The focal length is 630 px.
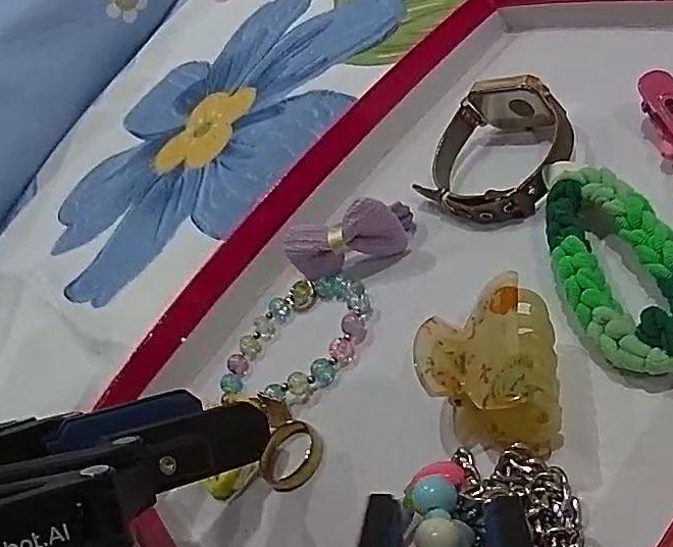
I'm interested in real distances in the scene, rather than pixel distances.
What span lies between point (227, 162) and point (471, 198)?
0.185 meters

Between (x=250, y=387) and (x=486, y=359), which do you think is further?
(x=250, y=387)

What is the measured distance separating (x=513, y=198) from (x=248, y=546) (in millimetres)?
142

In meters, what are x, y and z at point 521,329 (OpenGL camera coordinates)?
(0.044, -0.013, -0.146)

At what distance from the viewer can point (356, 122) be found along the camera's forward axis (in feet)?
0.934

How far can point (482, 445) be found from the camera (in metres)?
0.155

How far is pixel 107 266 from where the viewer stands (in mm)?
364

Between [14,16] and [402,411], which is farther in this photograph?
[14,16]

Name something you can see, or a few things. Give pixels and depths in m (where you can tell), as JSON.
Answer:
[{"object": "silver chain", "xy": [548, 503]}, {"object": "purple bow", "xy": [349, 233], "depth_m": 0.227}, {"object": "watch", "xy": [507, 146], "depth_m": 0.237}, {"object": "green braided band", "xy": [634, 274]}]

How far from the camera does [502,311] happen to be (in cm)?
15.1

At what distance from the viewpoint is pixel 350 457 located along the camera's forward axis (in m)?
0.182

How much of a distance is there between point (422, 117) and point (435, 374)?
0.163 metres

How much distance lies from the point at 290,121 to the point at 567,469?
0.825 ft

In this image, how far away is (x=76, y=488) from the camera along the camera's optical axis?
0.117 m

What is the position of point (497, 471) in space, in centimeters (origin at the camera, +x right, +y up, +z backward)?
(3.9, -4.8, -14.4)

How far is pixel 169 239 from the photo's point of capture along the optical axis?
0.330 meters

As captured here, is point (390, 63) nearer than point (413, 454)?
No

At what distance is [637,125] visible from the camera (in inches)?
7.96
